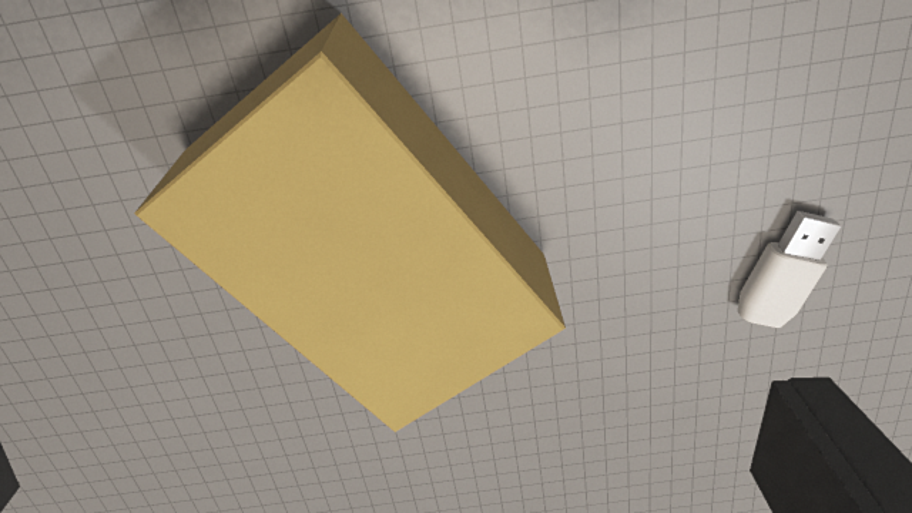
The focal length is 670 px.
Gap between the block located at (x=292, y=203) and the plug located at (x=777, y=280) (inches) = 2.5
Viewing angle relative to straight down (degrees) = 31
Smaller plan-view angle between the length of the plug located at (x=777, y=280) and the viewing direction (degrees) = 18
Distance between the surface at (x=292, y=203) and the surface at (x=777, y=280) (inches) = 5.5
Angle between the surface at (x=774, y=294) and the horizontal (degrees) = 1
